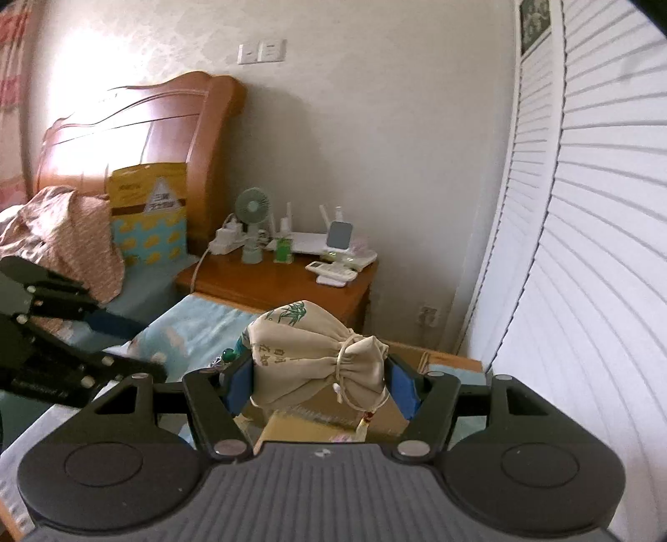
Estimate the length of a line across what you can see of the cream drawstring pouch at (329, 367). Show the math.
Physical span ≈ 6.6 cm
Endpoints: (242, 341), (384, 384)
Span in pixels = sqrt((384 - 242)^2 + (384 - 341)^2) = 148 px
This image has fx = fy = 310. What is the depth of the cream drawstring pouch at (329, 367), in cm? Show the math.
Depth = focal length * physical span / span in pixels = 310 * 6.6 / 148 = 13.8 cm
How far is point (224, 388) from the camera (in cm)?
9.3
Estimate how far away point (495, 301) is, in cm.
65.8
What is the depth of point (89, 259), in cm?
69.6
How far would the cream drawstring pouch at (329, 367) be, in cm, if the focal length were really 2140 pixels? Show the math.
Depth = focal length * physical span / span in pixels = 2140 * 6.6 / 148 = 95.4 cm
